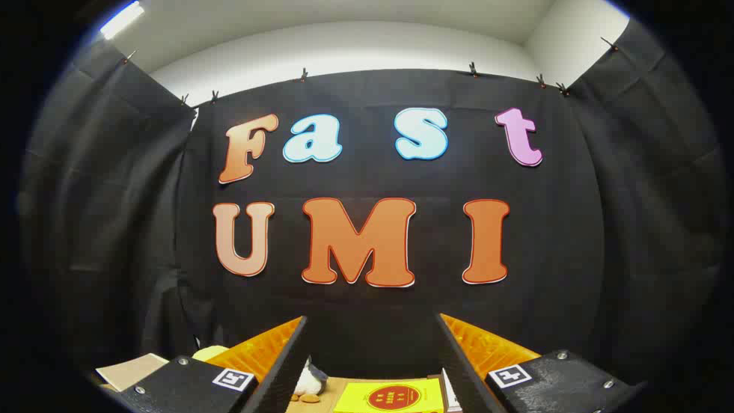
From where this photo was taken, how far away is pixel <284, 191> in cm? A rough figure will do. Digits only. 90
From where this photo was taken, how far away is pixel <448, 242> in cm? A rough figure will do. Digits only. 77
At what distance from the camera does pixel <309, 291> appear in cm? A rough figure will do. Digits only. 81
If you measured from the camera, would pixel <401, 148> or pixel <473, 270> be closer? pixel <473, 270>
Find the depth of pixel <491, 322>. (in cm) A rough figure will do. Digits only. 68
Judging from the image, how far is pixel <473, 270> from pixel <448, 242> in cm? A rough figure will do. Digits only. 14
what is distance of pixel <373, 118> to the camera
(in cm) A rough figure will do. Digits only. 90
